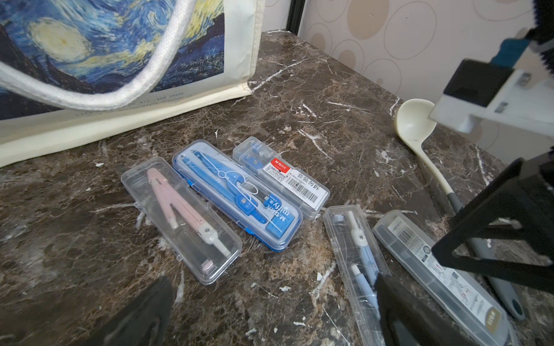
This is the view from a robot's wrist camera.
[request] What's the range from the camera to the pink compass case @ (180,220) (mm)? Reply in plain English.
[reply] Along the camera's viewing axis, the pink compass case @ (180,220) is 191 mm out.
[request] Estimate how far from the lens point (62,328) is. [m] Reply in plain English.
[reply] The estimated depth of point (62,328) from the camera is 0.141 m.
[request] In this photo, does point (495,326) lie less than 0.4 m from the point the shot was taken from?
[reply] Yes
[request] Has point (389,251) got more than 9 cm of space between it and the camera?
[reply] Yes
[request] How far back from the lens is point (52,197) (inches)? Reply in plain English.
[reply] Along the camera's viewing axis, point (52,197) is 7.5 in out.
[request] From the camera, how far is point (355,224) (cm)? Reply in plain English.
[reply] In this image, the depth of point (355,224) is roughly 22.1 cm.
